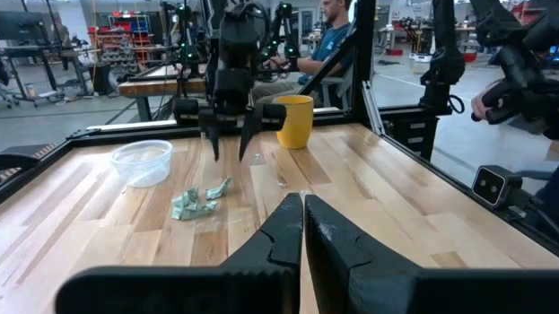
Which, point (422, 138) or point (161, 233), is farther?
point (422, 138)

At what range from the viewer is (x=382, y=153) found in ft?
1.938

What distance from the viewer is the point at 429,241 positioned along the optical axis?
1.143 ft

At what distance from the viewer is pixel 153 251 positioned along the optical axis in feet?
1.150

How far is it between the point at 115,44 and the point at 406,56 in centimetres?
427.4

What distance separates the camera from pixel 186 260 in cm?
33.6

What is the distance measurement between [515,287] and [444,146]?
291.8 cm

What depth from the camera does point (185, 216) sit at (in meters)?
0.415

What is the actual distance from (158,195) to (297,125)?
299mm

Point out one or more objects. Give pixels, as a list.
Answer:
- person (336, 21)

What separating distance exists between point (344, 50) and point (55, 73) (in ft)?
17.698

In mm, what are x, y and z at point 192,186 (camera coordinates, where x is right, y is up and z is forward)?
(-149, -50, 498)

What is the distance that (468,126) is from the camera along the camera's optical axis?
301.2cm

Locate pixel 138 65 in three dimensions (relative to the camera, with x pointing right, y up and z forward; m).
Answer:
(-2.050, 1.337, 4.216)

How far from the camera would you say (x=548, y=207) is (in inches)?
14.96

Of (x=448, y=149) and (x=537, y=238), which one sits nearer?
(x=537, y=238)

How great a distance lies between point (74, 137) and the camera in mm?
708

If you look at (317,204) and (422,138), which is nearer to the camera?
(317,204)
